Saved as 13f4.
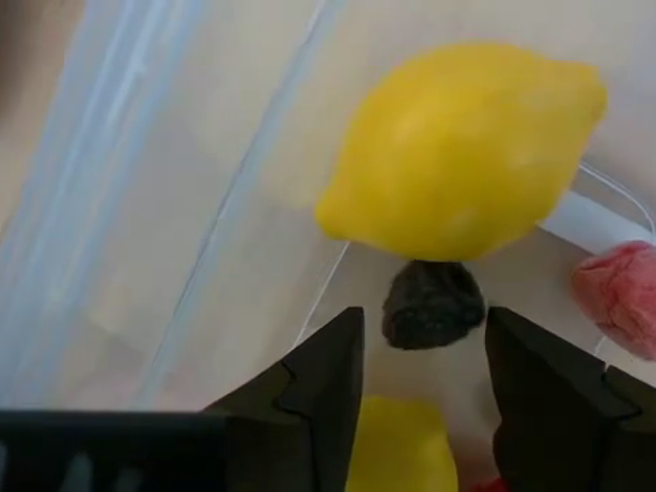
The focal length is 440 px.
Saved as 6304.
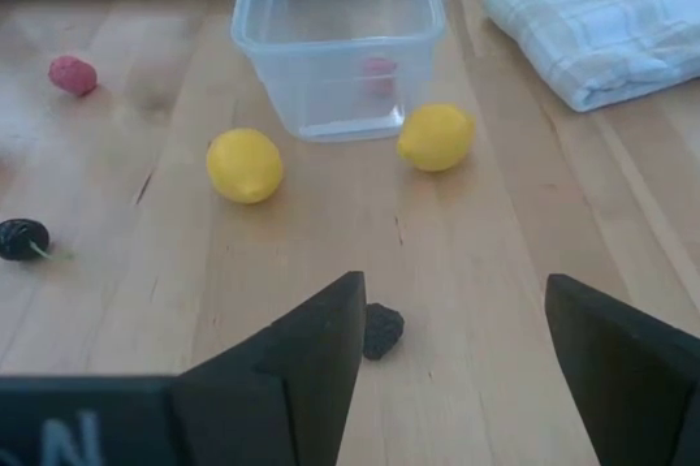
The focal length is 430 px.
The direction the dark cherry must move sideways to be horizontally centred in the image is right.
